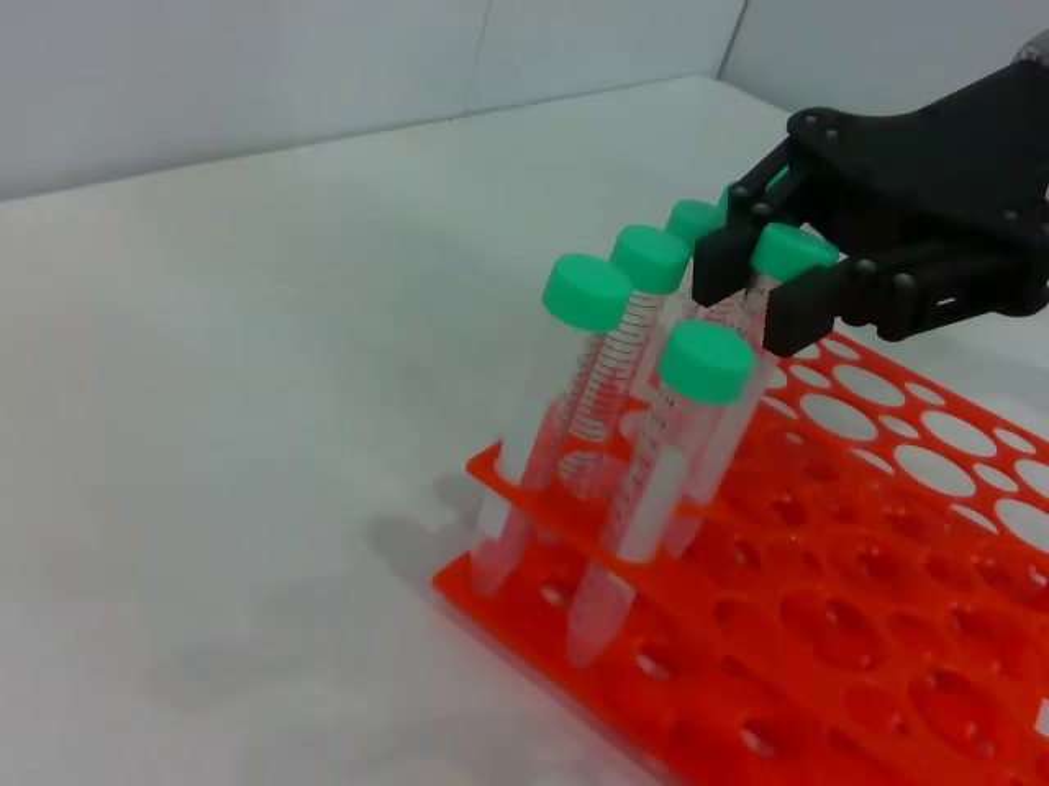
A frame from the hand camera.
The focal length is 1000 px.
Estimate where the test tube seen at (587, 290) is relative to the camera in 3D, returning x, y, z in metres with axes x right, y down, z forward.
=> (0.018, -0.026, 0.247)
